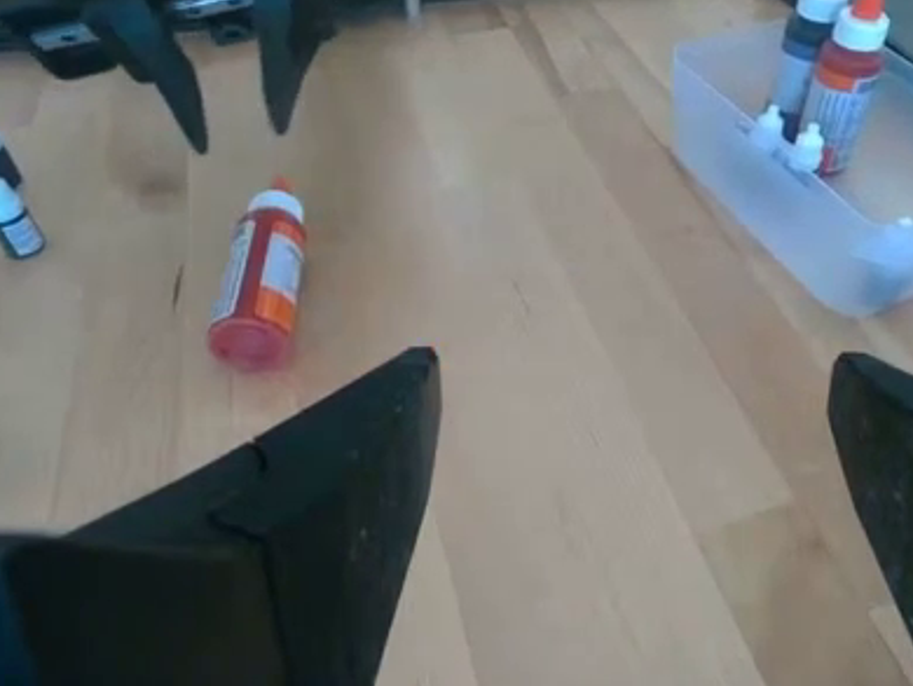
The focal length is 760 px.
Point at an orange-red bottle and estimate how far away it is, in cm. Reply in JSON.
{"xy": [251, 331], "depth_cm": 33.0}
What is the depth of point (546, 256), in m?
0.41
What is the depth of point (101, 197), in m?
0.43
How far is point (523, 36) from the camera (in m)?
0.59
